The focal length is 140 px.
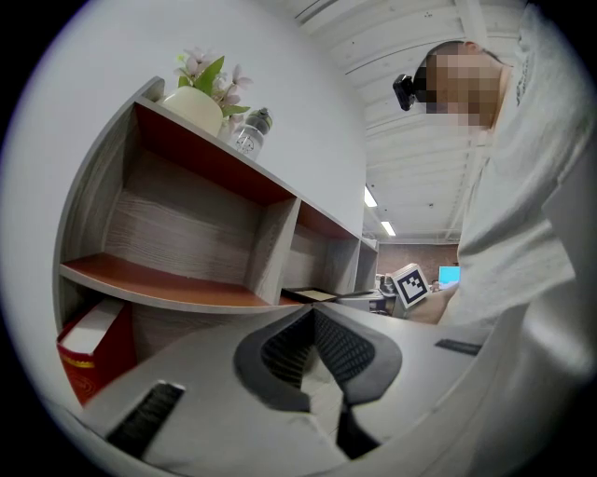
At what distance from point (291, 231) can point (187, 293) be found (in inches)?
7.57

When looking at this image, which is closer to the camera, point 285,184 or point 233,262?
point 285,184

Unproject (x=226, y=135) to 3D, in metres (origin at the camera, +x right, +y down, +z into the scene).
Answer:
(-0.169, -0.224, 0.246)

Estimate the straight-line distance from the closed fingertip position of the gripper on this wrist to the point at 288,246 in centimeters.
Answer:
14.8

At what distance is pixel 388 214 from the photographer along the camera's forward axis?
3377mm

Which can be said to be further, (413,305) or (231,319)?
(231,319)

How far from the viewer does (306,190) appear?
0.469 metres

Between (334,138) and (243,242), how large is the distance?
26.13 inches

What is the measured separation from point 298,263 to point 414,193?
303.2 centimetres

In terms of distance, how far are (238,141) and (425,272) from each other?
5634 millimetres

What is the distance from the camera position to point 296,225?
43.8cm

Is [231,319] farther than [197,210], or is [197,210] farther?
[231,319]

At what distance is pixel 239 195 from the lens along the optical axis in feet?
0.985

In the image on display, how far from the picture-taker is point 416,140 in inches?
50.93

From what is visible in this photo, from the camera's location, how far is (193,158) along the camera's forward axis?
0.597 feet

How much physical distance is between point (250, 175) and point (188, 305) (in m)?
0.208

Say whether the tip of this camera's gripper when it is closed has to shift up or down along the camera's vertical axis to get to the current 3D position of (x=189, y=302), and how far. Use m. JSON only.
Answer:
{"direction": "down", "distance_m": 0.025}

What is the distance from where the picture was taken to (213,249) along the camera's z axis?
26.3cm

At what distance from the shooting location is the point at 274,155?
1.215 ft

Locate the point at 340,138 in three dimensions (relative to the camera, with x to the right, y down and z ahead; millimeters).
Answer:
(208, -544, 666)

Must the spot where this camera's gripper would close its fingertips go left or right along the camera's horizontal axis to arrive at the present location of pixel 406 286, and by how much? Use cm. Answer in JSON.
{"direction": "right", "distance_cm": 18.3}

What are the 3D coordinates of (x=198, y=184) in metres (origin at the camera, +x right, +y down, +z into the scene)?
(-0.211, -0.106, 0.236)

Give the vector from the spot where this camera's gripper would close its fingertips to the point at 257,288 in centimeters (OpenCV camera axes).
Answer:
(-9.8, 4.9, 15.4)

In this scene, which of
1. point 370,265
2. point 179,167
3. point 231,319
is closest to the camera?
point 179,167

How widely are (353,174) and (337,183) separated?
0.723 ft

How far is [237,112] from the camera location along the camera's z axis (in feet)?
0.687

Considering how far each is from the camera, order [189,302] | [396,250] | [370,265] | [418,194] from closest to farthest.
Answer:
[189,302] < [370,265] < [418,194] < [396,250]
